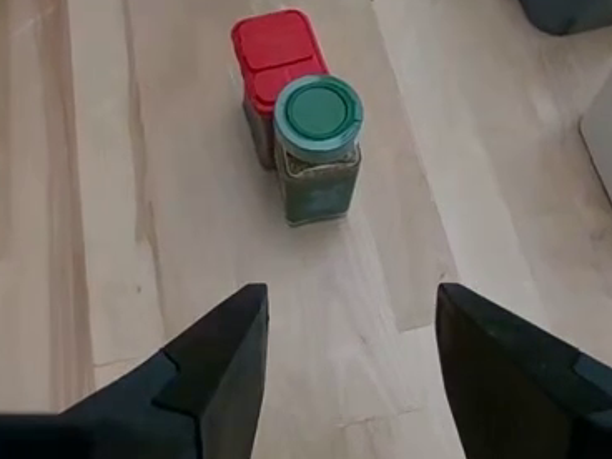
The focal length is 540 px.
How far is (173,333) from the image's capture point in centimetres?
33.5

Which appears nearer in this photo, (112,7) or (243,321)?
(243,321)

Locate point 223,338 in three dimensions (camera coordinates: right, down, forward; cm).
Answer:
(-1.2, 1.6, 7.8)

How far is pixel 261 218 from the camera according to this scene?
36.0cm

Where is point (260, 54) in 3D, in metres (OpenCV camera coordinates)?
(-0.027, -0.101, 0.306)

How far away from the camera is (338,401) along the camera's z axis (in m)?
0.324

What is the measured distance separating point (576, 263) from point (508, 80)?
144mm

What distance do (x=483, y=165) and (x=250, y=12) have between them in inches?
8.39

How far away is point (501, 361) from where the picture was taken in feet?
0.252

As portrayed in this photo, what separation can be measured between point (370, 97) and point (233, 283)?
0.168m

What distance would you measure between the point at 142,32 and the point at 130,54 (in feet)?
0.070

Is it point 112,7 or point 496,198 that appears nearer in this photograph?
point 496,198

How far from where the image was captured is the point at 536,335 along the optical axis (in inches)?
3.16

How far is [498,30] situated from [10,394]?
16.71 inches

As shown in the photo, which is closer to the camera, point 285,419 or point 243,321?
point 243,321

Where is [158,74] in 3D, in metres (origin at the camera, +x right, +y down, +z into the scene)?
(-0.110, -0.116, 0.395)

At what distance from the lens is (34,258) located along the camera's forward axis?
348 mm

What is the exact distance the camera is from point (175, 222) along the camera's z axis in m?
0.358

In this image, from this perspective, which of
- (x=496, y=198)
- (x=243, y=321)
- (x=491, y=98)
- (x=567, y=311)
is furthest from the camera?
(x=491, y=98)

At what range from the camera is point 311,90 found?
27.0cm

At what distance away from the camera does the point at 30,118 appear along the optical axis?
38.1 centimetres

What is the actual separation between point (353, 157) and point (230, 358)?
220 mm

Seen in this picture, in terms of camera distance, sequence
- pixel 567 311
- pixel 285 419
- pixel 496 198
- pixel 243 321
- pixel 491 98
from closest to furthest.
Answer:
1. pixel 243 321
2. pixel 285 419
3. pixel 567 311
4. pixel 496 198
5. pixel 491 98
